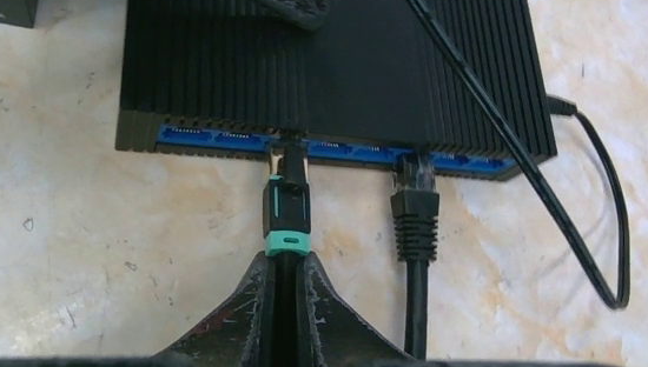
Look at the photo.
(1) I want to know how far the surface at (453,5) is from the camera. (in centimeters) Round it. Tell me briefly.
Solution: From where the picture was taken, the surface at (453,5) is about 17 centimeters away.
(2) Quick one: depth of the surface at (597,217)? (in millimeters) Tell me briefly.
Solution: Relative to the camera, the surface at (597,217) sits at a depth of 211 millimeters.
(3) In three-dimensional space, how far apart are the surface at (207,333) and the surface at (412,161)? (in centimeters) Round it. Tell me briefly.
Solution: The surface at (207,333) and the surface at (412,161) are 9 centimeters apart.
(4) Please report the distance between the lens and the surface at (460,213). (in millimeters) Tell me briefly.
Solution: The distance between the lens and the surface at (460,213) is 185 millimeters.
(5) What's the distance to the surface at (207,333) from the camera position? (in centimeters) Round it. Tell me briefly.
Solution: Measured from the camera, the surface at (207,333) is 9 centimeters away.
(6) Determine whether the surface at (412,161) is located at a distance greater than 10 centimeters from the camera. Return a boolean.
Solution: true
